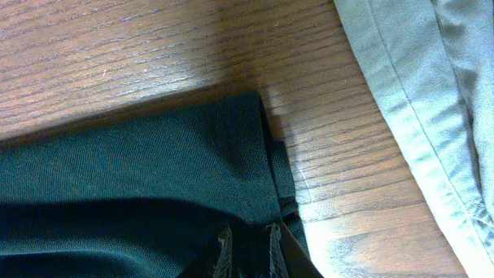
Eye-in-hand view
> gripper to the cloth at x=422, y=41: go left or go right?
right
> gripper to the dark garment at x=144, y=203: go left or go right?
left
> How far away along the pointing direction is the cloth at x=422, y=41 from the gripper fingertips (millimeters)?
47
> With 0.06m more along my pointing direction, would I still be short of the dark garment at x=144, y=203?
no
